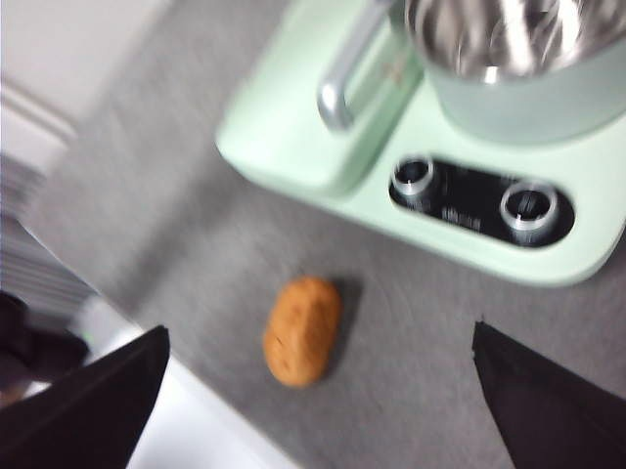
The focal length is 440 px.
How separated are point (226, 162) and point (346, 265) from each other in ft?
0.77

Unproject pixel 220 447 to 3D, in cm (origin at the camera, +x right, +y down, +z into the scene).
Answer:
(-9.2, 19.7, 40.6)

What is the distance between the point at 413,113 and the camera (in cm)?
37.8

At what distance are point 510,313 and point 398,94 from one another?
0.20 meters

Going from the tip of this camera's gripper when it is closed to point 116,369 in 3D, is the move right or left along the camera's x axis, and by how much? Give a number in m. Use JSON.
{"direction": "left", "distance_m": 0.045}

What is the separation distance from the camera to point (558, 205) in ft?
0.94

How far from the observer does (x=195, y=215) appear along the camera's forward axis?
549 millimetres

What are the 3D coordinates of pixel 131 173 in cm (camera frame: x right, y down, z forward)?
(-27.9, -8.8, 65.3)

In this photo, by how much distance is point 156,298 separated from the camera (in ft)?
1.72

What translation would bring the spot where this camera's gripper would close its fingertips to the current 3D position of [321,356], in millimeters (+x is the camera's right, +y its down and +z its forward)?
(-1, 73, 244)

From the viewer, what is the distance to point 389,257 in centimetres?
39.7

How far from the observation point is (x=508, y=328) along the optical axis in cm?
32.8

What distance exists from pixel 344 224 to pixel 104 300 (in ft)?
1.13

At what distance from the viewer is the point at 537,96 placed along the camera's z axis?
266 millimetres

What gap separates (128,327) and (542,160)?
46.6 cm

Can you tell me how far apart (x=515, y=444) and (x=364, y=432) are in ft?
0.89

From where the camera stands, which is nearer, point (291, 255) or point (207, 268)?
point (291, 255)

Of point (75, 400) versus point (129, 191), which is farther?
point (129, 191)

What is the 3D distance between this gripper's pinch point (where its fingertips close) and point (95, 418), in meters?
0.06

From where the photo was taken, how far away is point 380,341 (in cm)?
37.2

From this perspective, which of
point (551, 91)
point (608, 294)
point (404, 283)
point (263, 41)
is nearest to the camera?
point (551, 91)

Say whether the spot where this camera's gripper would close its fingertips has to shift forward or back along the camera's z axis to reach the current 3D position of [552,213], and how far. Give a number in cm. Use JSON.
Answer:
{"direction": "forward", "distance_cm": 15.3}

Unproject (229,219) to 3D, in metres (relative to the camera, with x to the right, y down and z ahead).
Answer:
(-0.107, -0.016, 0.517)

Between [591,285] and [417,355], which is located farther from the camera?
[417,355]

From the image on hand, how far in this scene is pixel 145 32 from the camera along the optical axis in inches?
32.36

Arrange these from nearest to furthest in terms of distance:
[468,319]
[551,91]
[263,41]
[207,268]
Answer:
[551,91] → [468,319] → [207,268] → [263,41]

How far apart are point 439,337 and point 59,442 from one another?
30.8 centimetres
